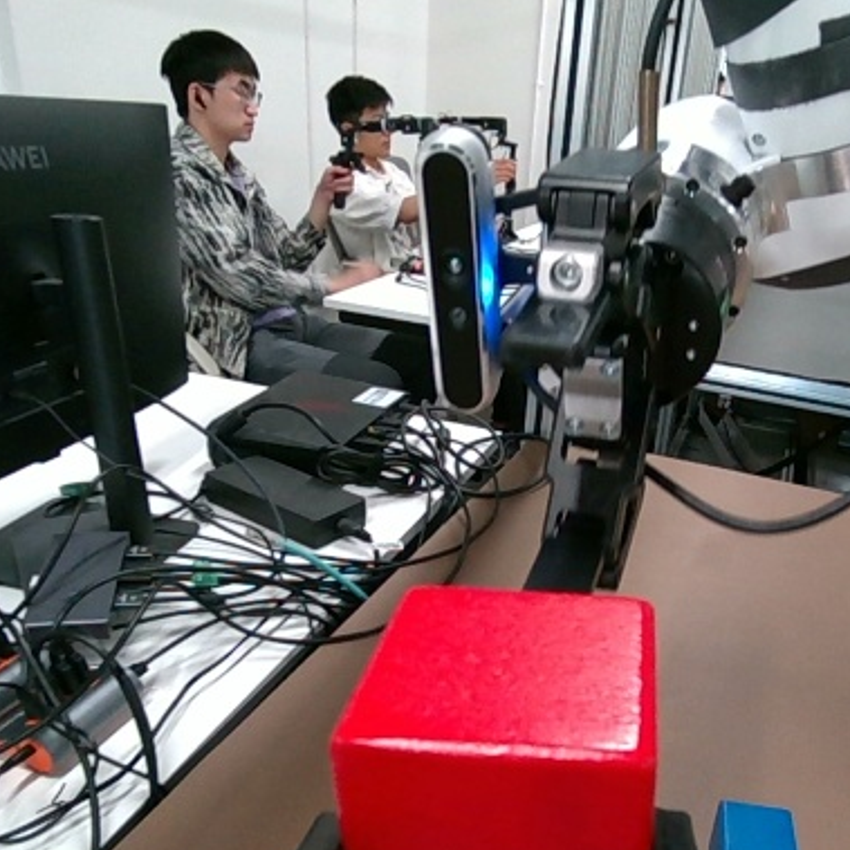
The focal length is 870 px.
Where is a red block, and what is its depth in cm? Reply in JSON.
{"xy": [494, 738], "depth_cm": 12.8}
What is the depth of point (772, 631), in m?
0.89
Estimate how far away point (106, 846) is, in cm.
56.8
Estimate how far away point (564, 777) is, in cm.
12.6
